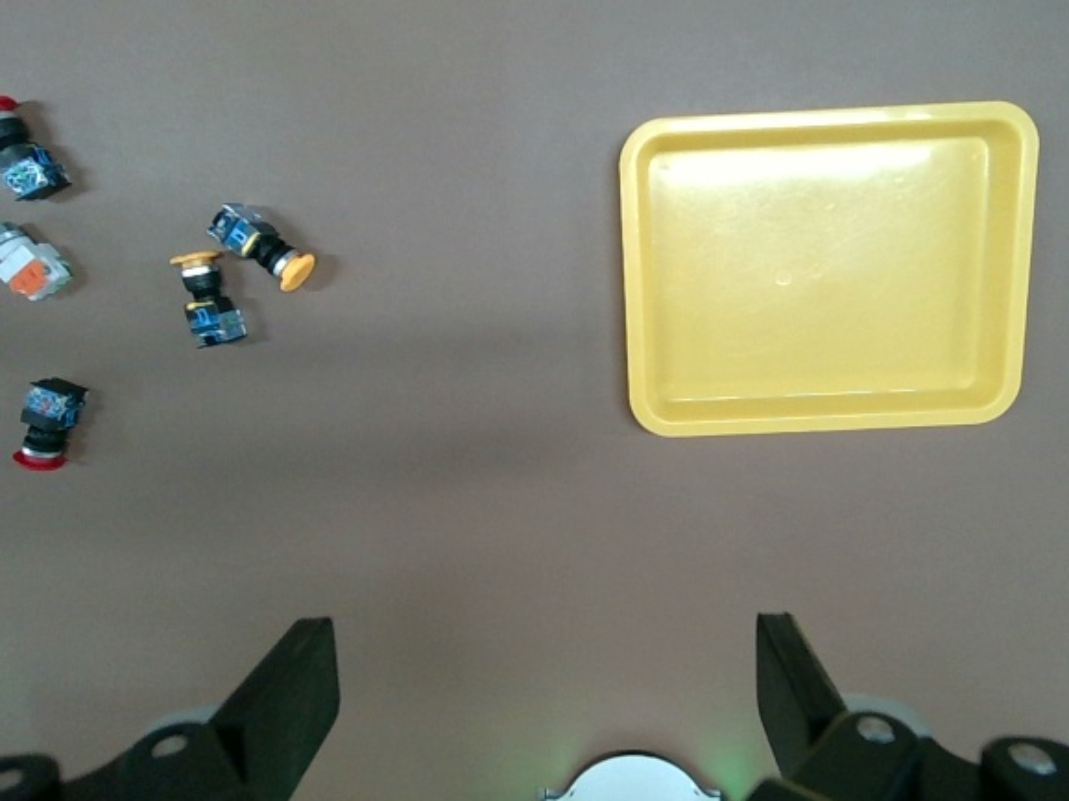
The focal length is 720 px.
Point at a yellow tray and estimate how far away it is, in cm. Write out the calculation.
Position in the image: (826, 263)
Edges: (624, 278), (1030, 260)
Span in pixels = √((1030 - 624)² + (278 - 260)²) = 406 px
True span ≈ 33.1 cm
Distance from the camera = focal length × true span / span in pixels = 720 × 33.1 / 406 = 58.7 cm
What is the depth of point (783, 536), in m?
0.663
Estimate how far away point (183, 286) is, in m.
0.628
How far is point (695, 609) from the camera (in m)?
0.681
